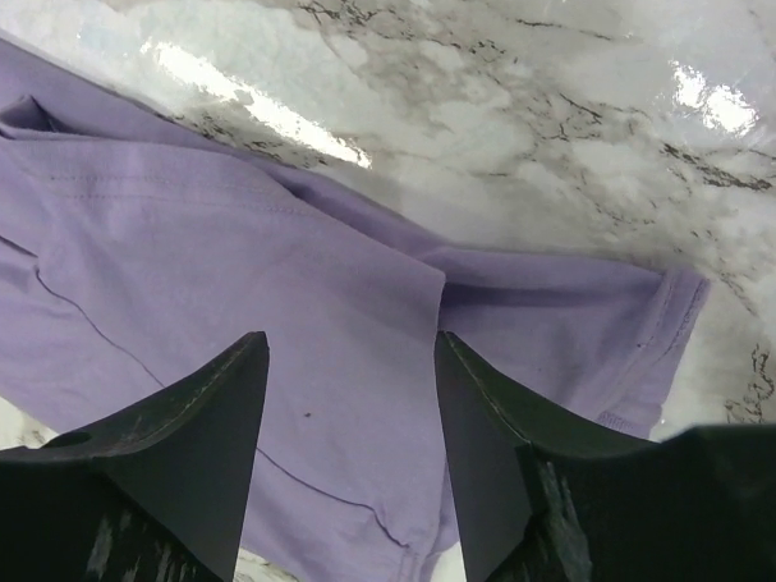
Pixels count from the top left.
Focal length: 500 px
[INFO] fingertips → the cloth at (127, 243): 10.2 centimeters
